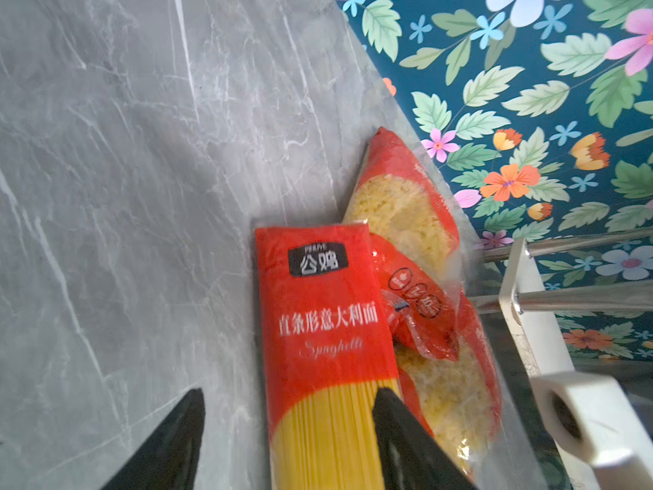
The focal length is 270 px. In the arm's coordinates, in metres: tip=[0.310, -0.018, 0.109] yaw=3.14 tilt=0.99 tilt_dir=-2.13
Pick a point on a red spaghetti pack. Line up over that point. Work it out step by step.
Red spaghetti pack: pixel (323, 339)
Going straight down, the gripper lands at: (189, 382)
Gap right in the image ≈ 0.066 m
Gap up in the image ≈ 0.023 m
Image right, in the arm's axes = (cos(yaw), sin(yaw)) = (cos(3.14), sin(3.14)) = (-1.000, 0.002)
Image up, in the arm's axes = (-sin(yaw), cos(yaw)) = (-0.002, -1.000)
Move = gap right * image right + gap up * image up = 0.066 * (-1.000, 0.002) + 0.023 * (-0.002, -1.000) = (-0.066, -0.023) m
Goal = tip + move = (0.310, -0.018) + (-0.066, -0.023) = (0.244, -0.041) m
Length of the move = sqrt((-0.066)^2 + (-0.023)^2) = 0.070 m
Lined up to begin with (within 0.02 m)? 0.070 >= 0.02, so no
